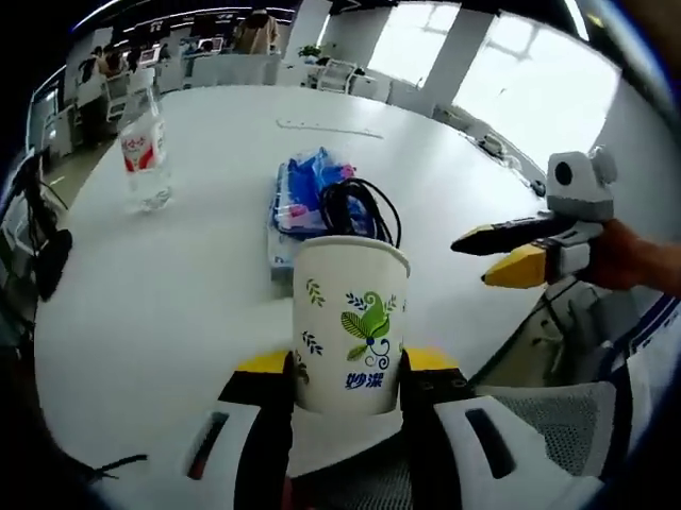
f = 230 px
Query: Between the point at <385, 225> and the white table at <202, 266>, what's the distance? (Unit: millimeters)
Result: 216 millimeters
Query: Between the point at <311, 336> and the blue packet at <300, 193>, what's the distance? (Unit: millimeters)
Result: 202 millimeters
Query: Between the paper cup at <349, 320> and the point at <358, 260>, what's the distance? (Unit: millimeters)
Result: 26 millimeters
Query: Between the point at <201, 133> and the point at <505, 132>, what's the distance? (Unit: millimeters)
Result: 2803 millimeters
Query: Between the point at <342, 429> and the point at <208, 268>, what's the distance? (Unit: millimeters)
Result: 186 millimeters
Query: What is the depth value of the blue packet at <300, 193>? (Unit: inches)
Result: 10.1 inches
